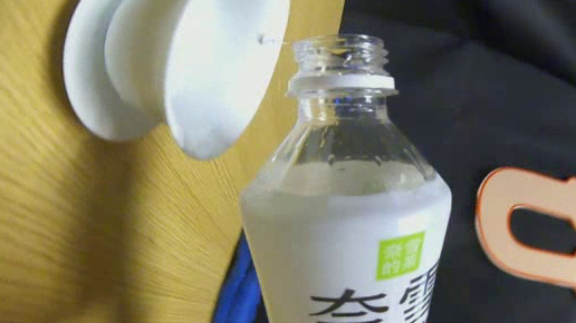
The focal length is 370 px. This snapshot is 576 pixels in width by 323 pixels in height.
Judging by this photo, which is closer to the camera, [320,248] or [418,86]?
[320,248]

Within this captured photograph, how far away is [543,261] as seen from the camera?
48.3 cm

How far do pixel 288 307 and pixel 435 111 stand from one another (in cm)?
60.7

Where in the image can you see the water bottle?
[345,277]

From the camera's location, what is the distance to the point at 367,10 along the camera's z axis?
0.692 meters

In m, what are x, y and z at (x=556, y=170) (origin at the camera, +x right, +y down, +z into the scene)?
(0.544, 0.007, 0.571)

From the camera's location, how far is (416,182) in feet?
0.273

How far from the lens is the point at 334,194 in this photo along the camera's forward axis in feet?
0.262

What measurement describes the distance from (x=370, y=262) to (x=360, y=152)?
0.031 metres

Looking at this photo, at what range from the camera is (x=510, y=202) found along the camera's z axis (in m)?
0.540

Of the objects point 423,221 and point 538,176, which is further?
point 538,176

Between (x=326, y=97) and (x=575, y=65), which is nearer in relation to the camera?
(x=326, y=97)

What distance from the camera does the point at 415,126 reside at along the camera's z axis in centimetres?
60.1

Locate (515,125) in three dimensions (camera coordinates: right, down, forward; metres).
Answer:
(0.450, -0.096, 0.602)

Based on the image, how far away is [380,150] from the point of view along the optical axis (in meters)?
0.088

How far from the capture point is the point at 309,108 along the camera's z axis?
0.097 meters

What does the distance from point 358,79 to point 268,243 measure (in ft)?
0.175

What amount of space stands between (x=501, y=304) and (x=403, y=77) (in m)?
0.503
